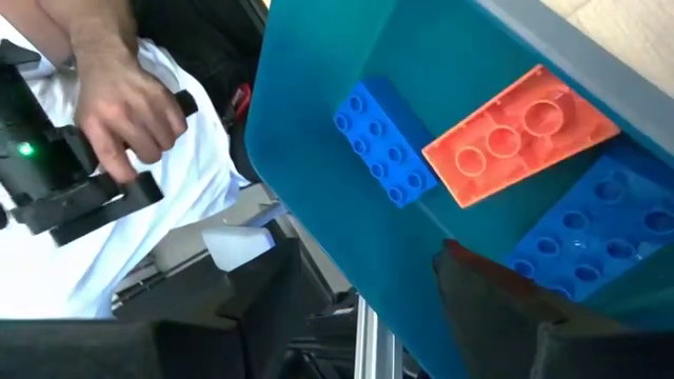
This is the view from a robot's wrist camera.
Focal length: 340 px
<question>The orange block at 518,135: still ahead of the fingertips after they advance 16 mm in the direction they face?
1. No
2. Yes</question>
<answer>2</answer>
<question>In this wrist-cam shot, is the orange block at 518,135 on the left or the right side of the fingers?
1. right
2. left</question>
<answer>1</answer>
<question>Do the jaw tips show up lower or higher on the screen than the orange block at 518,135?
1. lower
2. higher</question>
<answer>1</answer>
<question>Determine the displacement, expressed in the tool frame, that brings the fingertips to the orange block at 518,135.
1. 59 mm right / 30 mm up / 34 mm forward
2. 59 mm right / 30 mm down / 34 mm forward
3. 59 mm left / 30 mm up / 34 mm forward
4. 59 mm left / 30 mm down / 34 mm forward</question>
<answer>1</answer>
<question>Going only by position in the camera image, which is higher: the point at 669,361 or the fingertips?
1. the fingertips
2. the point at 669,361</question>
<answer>1</answer>
